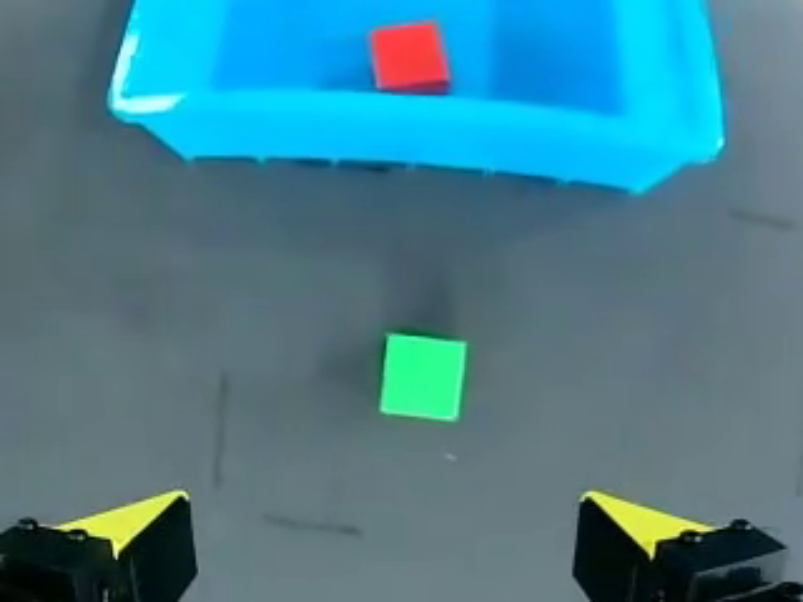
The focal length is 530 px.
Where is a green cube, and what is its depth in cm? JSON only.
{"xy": [425, 374], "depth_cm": 19.8}
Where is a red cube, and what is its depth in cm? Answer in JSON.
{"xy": [410, 58], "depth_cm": 20.1}
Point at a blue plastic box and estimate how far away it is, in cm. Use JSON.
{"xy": [385, 139], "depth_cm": 19.7}
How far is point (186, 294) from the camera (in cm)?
23.1
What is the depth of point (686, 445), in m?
0.22
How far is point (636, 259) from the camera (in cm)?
22.7
